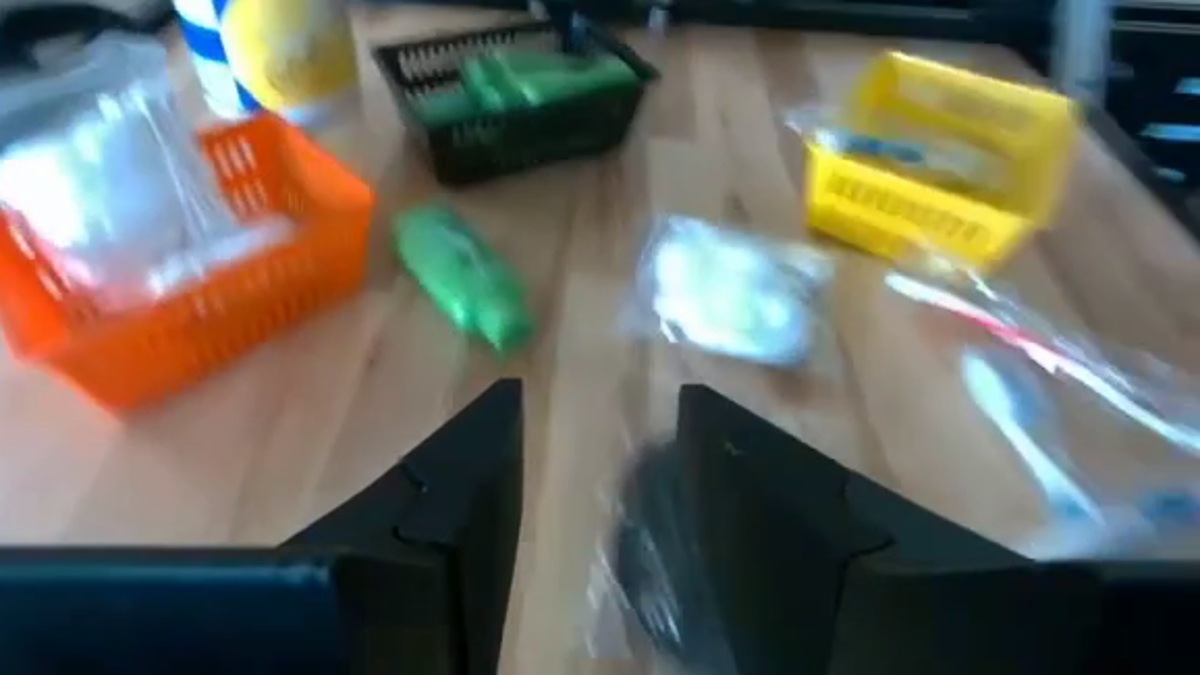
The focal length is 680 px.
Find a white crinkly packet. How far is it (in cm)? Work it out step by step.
Location: (733, 287)
Edges: (643, 268), (815, 316)
Span in the image = √((815 - 643)² + (316 - 268)²) = 179 px
Real span ≈ 8.7 cm
Distance = focal length × real span / span in the image = 680 × 8.7 / 179 = 33.1 cm
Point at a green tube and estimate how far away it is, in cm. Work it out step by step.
Location: (464, 279)
Edges: (432, 302), (494, 249)
Span in the image = √((494 - 432)² + (302 - 249)²) = 82 px
Real span ≈ 4.0 cm
Distance = focal length × real span / span in the image = 680 × 4.0 / 82 = 33.2 cm
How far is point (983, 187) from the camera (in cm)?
40.5
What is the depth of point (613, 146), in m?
0.436
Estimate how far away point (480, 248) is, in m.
0.333
